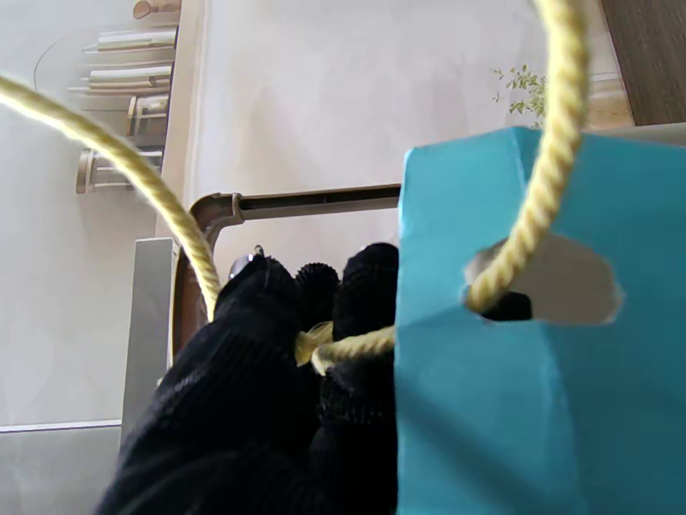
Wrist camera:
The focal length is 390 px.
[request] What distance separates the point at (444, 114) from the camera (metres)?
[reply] 0.482
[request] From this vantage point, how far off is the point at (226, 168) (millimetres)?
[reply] 472
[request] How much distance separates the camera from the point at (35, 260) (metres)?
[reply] 0.447
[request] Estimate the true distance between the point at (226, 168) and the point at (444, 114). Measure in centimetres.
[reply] 27.0
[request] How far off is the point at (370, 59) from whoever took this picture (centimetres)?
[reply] 50.0
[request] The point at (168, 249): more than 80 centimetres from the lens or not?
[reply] no
